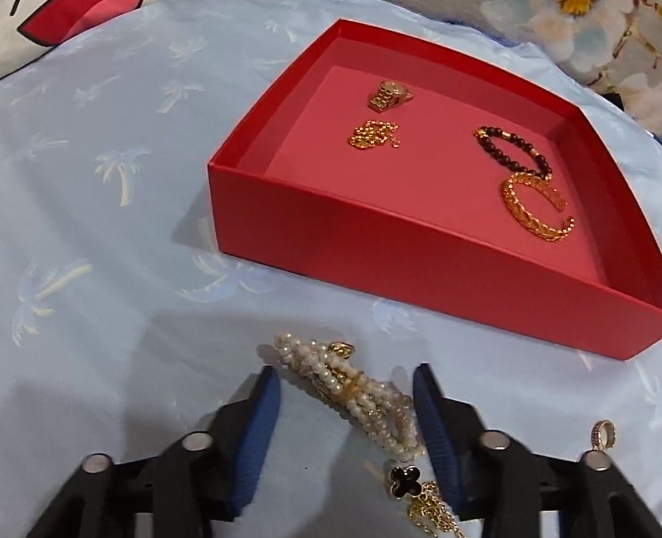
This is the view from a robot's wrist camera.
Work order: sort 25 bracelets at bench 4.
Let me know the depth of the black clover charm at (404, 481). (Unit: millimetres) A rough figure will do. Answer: 109 millimeters
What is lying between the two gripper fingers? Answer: A bundle of pearl-like beads
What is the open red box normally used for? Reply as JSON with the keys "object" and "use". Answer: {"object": "open red box", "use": "holding or storing items"}
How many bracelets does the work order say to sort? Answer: 25 bracelets
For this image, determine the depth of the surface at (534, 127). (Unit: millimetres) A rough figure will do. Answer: 289 millimeters
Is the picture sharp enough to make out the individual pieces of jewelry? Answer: Yes, the individual pieces can be made out, though the finest details are a little soft.
